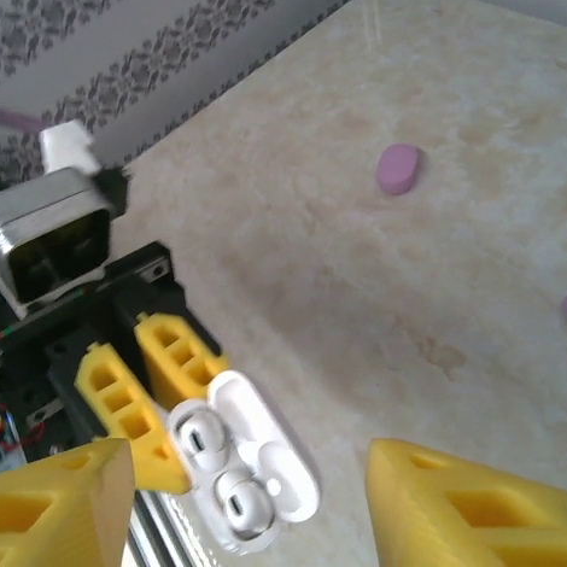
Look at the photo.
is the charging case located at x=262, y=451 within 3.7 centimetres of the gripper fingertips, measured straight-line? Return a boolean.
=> False
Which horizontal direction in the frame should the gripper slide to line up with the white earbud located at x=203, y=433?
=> left
